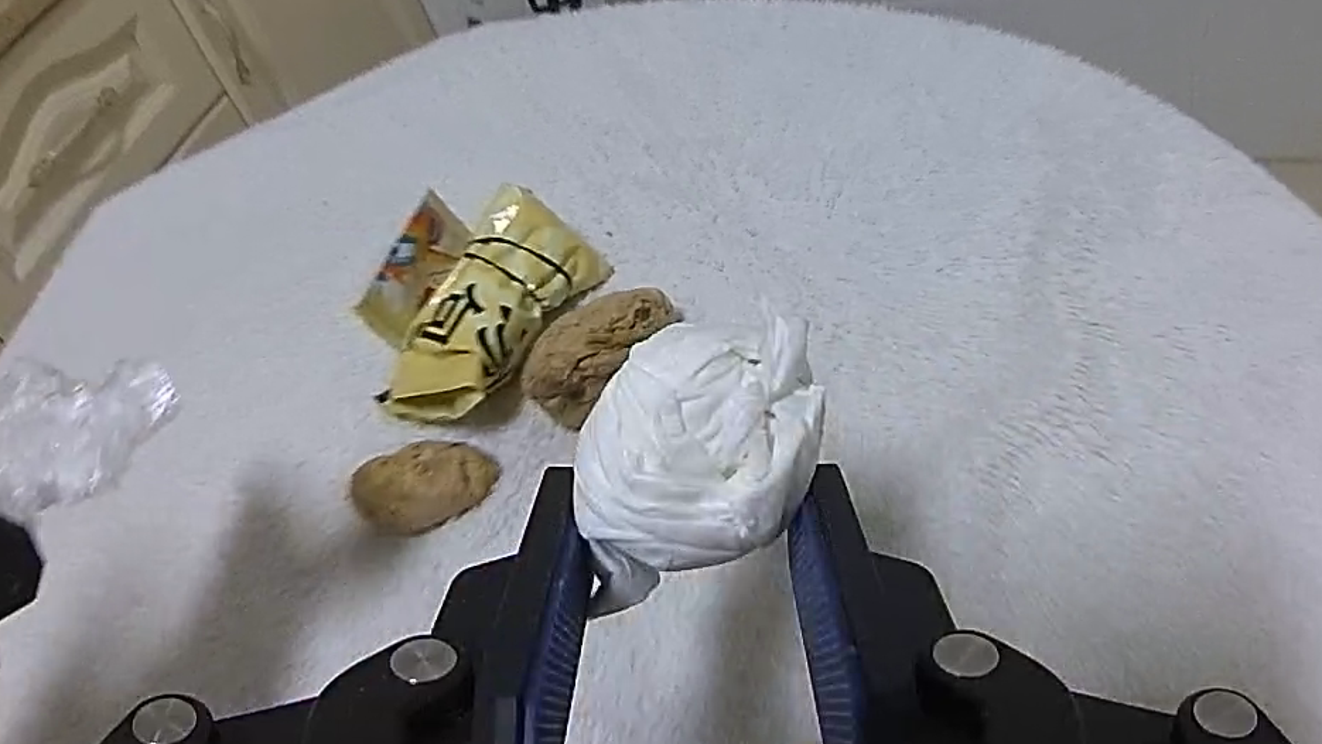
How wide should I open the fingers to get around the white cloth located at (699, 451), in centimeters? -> About 3cm
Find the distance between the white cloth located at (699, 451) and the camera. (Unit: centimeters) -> About 11cm
